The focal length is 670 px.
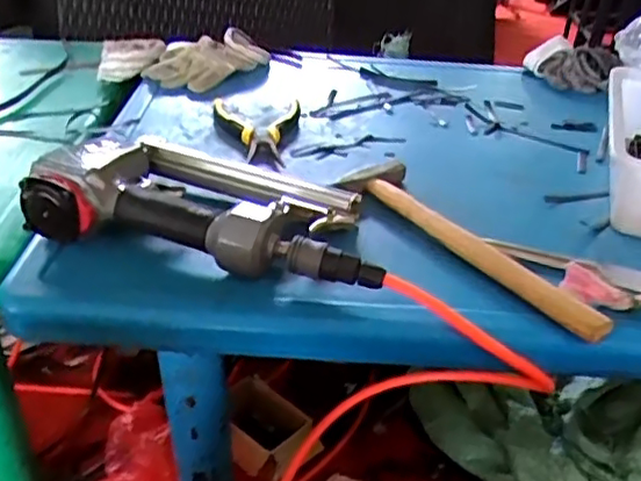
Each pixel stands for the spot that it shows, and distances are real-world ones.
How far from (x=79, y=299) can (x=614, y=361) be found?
1.296 ft

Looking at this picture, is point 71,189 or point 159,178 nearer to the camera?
point 71,189

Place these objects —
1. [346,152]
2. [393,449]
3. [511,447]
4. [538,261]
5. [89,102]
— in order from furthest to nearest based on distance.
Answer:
[393,449], [511,447], [89,102], [346,152], [538,261]

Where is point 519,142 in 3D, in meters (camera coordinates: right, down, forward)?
(0.229, -0.113, 0.774)

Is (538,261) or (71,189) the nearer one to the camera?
(71,189)

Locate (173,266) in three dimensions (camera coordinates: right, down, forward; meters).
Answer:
(-0.119, 0.021, 0.546)

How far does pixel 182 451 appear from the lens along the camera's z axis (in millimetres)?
676

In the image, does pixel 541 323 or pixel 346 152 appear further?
pixel 346 152

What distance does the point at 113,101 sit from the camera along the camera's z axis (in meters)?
0.86

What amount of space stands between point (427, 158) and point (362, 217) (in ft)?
0.64

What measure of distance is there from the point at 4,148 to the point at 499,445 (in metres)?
0.75

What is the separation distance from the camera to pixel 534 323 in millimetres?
491

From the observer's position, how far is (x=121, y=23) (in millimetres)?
1448

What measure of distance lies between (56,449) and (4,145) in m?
0.46

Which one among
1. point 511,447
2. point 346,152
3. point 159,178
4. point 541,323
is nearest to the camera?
point 541,323

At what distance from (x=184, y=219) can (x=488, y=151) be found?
391 mm

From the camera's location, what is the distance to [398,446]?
1096 millimetres

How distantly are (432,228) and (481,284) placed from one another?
7.3cm

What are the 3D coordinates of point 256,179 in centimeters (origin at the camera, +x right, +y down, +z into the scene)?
(-5.8, -5.4, 60.0)

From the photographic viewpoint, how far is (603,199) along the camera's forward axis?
2.190 feet

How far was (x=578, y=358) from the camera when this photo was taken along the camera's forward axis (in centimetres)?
48.7

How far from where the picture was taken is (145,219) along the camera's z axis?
20.72 inches

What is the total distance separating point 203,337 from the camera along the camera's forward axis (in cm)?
49.3
